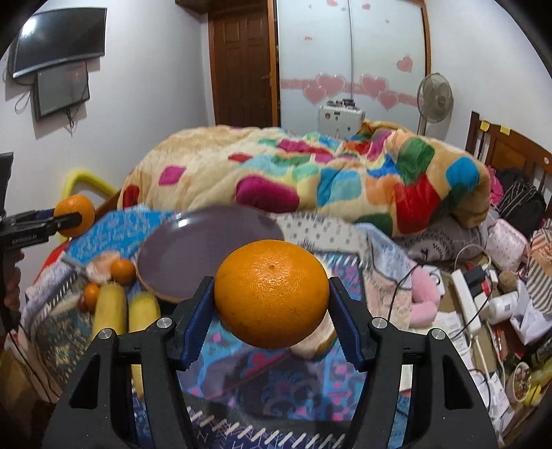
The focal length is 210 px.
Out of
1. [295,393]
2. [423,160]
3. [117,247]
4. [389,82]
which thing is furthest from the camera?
[389,82]

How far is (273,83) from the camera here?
1.65 meters

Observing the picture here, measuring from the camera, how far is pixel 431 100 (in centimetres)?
101.0

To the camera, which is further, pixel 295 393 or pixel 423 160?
pixel 423 160

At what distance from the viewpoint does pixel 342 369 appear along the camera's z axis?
0.14m

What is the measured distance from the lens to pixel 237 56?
77.78 inches

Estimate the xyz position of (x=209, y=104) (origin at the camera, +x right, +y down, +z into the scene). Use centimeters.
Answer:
(-80.7, -167.0, 242.4)

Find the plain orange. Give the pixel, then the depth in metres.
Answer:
(272, 293), 0.091 metres

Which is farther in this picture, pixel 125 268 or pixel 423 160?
pixel 423 160

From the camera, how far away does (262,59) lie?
77.16 inches

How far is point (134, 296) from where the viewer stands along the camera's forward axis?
214mm

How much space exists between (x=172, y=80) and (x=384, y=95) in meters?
2.09

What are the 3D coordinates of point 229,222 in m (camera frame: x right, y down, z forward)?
(-0.061, -0.011, 0.320)

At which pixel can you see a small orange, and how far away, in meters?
(122, 271), 0.218 meters

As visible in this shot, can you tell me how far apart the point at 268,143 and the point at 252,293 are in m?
0.86

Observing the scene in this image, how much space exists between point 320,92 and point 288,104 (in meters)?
0.34

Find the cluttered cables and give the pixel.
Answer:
(477,349)

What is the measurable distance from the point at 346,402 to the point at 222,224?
280 millimetres

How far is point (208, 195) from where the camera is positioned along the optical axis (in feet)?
1.74

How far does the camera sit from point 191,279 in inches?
9.14
